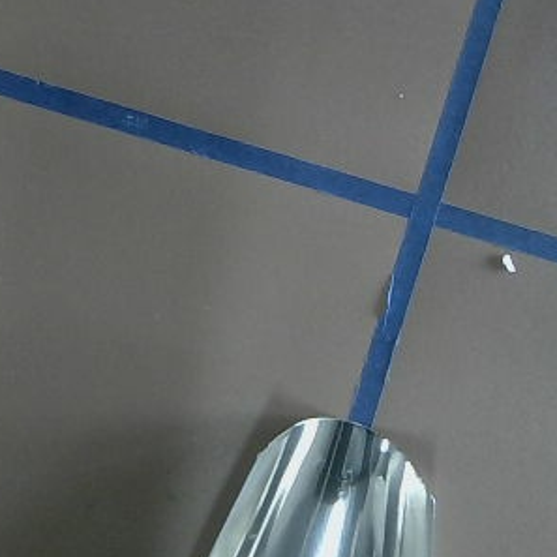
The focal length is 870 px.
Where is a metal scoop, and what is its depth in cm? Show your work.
Location: (325, 539)
Edges: (227, 521), (432, 521)
Size in the image = 432 - 227 = 205 px
Real size ≈ 8.0 cm
Distance from the camera = focal length × real size / size in the image = 870 × 8.0 / 205 = 34.0 cm
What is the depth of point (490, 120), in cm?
34.8
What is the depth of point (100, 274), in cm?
34.1
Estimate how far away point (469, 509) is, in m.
0.346
